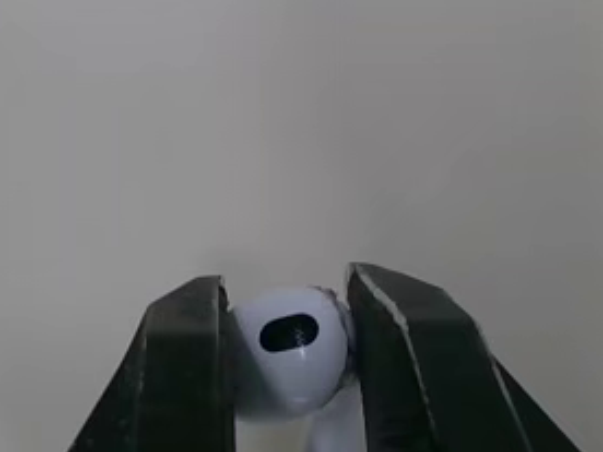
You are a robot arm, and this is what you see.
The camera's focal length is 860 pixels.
(1) What's the distance to the point at (341, 363) from the camera position in m? Reply in plain English.
Solution: It's roughly 0.094 m from the lens.
(2) Find the real distance, not the image one, between the point at (359, 217) and the point at (221, 437). Answer in m. Reply in plain English.
Solution: Somewhere around 0.055 m.
(3) I want to know how far the point at (448, 367) is from the camera. Answer in m. Reply in plain English.
Solution: 0.075 m, roughly.
(4) How far are the point at (448, 367) and the point at (571, 36) from each other in m? Reply in plain English.
Solution: I'd say 0.068 m.
(5) What's the spatial distance between the point at (361, 136) and the point at (341, 363) in m? Reply in plain English.
Solution: Looks like 0.038 m.
